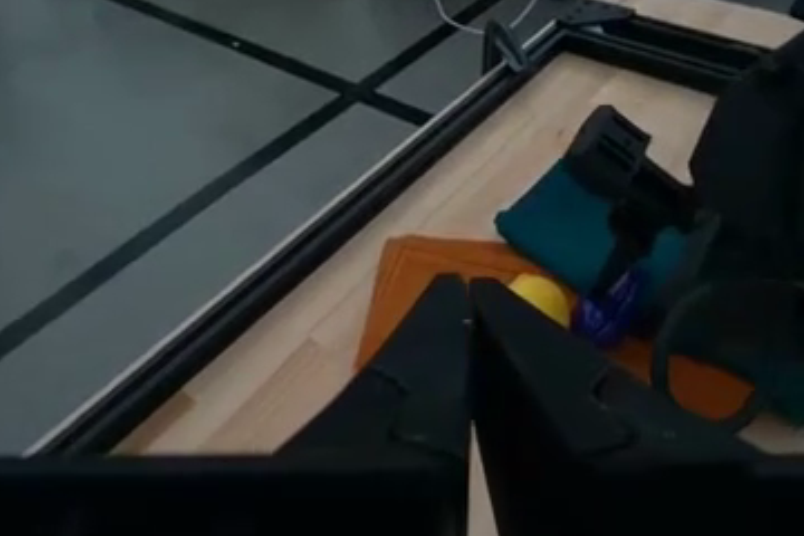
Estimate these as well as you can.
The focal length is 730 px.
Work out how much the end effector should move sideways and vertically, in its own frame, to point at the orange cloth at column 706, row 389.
0.163 metres right, 0.191 metres down
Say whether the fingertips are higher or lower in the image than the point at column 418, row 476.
higher
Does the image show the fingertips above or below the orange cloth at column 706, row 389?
above
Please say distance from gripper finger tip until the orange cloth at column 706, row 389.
about 0.356 metres
